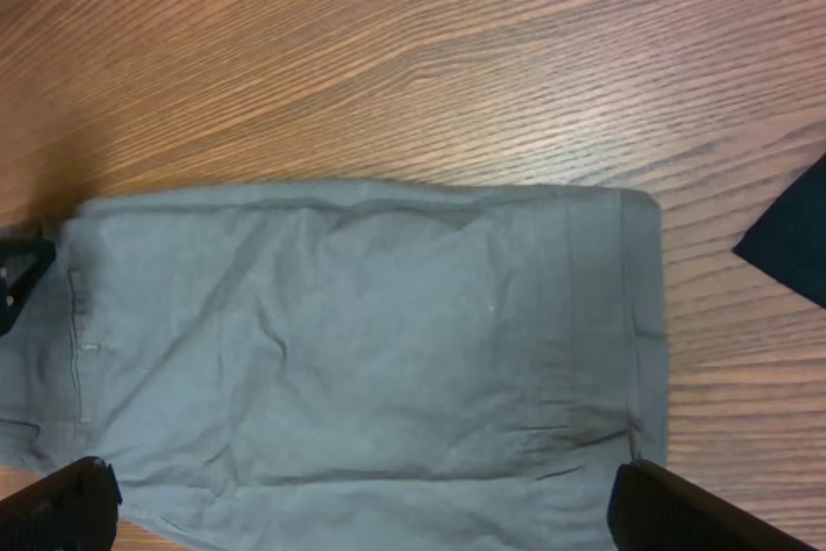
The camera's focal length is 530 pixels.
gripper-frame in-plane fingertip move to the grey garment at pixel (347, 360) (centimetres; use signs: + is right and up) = (-1.2, -11.9)
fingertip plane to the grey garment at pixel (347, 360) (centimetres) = 23.4
